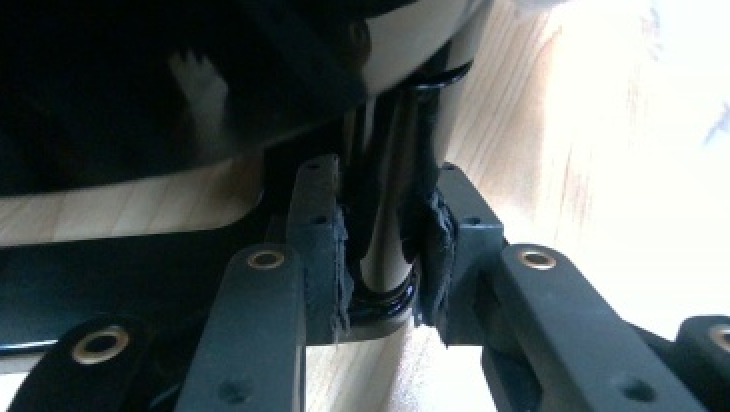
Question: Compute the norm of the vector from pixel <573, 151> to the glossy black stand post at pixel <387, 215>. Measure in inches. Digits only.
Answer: 4.0

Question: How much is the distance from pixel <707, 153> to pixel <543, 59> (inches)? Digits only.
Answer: 2.6

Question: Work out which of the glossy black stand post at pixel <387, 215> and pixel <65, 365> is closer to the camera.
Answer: pixel <65, 365>

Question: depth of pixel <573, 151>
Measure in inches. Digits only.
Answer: 5.9

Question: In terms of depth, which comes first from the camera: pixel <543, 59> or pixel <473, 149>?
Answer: pixel <473, 149>

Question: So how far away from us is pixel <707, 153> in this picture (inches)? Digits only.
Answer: 6.1

